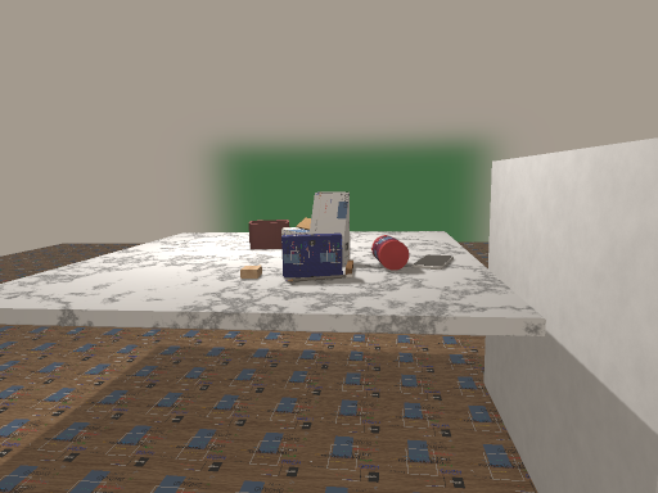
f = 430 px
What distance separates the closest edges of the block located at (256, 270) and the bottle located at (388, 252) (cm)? 27.2
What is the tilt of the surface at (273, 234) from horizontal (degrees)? 90
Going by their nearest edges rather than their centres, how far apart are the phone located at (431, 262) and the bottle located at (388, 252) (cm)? 2.2
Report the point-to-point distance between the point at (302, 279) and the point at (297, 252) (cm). 6.4
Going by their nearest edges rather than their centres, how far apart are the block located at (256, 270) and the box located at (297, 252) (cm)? 5.2
